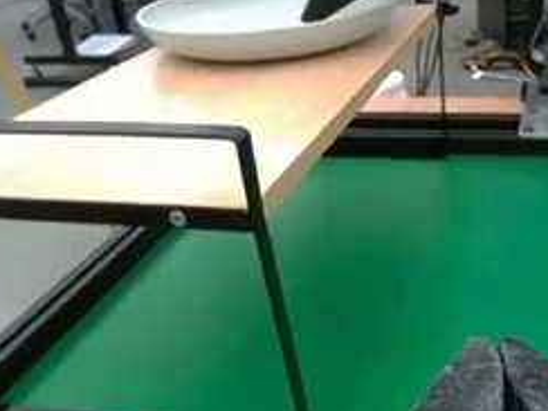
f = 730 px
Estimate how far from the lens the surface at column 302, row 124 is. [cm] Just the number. 40.0
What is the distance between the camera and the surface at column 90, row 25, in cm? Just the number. 426.4
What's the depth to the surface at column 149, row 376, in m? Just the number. 0.472
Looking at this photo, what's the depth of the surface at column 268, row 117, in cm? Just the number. 41.3
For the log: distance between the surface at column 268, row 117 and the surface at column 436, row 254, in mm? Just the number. 202
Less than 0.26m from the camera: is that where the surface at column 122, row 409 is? No.
